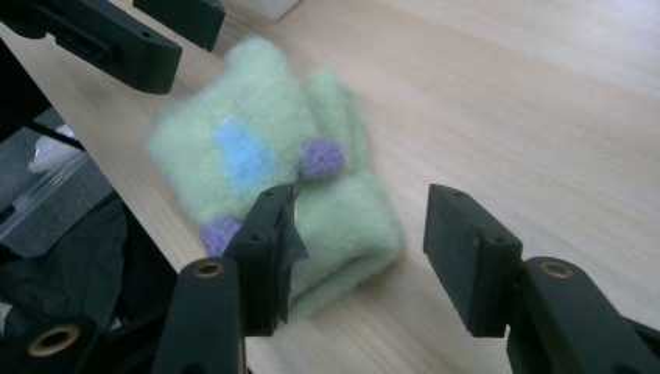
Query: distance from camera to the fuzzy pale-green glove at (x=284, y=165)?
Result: roughly 126 mm
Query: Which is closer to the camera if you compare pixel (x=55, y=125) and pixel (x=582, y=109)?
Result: pixel (x=582, y=109)
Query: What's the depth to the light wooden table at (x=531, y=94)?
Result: roughly 154 mm
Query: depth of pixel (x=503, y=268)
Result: roughly 70 mm
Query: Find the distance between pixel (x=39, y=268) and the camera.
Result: roughly 303 mm
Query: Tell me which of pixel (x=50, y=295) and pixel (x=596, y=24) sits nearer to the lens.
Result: pixel (x=596, y=24)
